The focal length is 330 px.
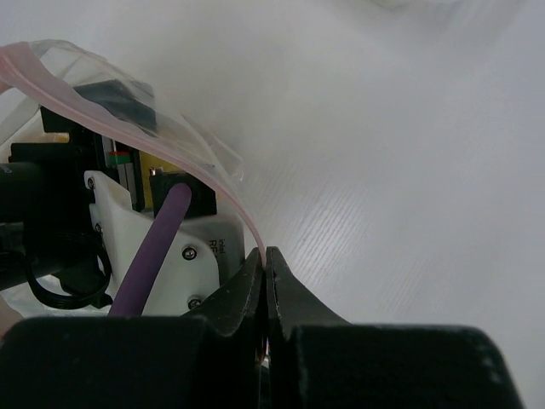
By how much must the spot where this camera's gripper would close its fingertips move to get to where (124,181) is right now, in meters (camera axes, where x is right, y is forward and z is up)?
(-0.064, 0.003, 0.032)

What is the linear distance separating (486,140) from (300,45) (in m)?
0.217

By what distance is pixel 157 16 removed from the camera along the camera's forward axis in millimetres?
327

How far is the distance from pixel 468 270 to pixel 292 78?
278 millimetres

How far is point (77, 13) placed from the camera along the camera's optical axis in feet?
1.067

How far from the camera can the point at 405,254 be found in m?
0.357

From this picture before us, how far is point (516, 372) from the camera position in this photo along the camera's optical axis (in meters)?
0.374

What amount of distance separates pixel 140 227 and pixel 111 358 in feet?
0.367

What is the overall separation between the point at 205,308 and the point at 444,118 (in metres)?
0.346

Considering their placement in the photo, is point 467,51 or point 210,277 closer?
point 210,277

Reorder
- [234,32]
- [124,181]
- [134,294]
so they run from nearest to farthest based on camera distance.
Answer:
[134,294], [124,181], [234,32]

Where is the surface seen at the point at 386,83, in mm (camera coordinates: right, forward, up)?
(116, 338, 126)

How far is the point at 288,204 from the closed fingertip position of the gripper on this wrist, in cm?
20.2

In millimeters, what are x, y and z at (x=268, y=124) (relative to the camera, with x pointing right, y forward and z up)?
(-4, 340, 84)

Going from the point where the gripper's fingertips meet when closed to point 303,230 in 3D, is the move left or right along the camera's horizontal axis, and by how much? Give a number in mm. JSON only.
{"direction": "right", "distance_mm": 37}

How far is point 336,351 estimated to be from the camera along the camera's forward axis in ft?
0.105

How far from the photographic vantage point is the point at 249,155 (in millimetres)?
343

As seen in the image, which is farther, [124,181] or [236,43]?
[236,43]

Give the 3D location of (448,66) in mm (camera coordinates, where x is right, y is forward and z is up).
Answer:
(179, 337, 143)

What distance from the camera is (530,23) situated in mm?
334

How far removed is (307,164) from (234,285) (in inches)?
10.25

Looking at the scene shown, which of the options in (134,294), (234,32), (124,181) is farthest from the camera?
(234,32)

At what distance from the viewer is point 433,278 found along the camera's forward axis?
0.360 metres

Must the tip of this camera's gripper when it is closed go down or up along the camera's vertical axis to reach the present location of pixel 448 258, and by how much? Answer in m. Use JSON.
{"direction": "down", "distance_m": 0.035}

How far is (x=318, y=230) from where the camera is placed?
0.353 metres

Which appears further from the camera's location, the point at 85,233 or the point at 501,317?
the point at 501,317

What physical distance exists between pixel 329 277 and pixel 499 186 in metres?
0.205
